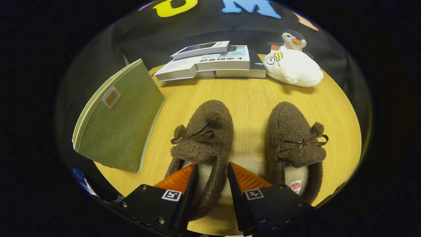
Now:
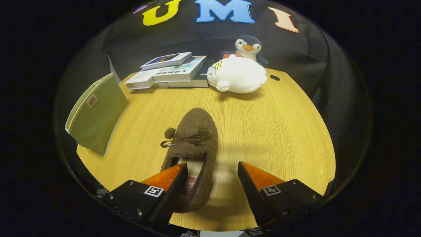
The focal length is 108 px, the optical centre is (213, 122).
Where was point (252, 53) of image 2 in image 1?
[300, 47]
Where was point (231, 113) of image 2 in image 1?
[302, 108]
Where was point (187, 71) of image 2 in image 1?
[244, 59]
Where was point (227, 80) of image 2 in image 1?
[294, 72]
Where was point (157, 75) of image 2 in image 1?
[202, 63]
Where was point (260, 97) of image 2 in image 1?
[316, 92]
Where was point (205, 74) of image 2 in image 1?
[260, 64]
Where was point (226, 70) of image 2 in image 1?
[289, 61]
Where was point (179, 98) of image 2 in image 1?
[239, 89]
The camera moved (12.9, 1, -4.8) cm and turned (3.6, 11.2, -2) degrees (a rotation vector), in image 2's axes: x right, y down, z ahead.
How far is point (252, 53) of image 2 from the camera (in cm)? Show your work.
In image 1: (300, 47)
Lens distortion: too large to triangulate
Depth by eye ≈ 30.8 cm
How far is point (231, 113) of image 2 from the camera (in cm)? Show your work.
In image 1: (302, 108)
Lens distortion: too large to triangulate
Depth by eye ≈ 28.3 cm
